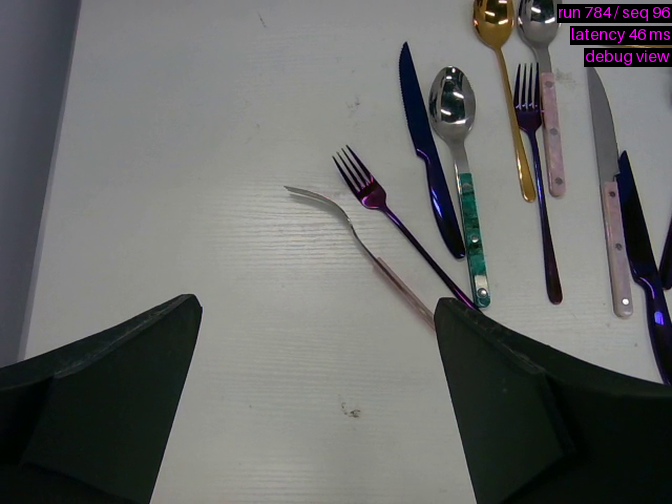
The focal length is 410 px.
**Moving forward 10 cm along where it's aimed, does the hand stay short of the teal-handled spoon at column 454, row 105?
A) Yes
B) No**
A

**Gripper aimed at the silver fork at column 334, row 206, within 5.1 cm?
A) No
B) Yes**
A

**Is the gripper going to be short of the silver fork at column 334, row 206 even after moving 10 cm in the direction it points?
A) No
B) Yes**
B

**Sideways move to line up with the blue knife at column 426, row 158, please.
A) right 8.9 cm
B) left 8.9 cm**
A

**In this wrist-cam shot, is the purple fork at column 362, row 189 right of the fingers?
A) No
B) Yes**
B

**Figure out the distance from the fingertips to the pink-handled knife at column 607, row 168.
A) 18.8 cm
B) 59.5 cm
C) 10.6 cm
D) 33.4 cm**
D

